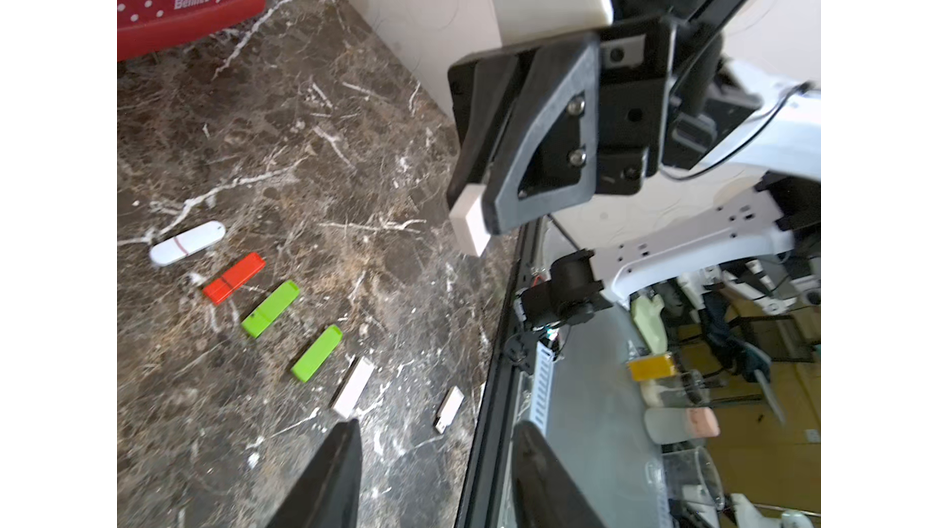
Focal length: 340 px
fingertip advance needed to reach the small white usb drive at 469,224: 41 mm
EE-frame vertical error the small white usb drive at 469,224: 44 mm up
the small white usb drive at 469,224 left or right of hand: right
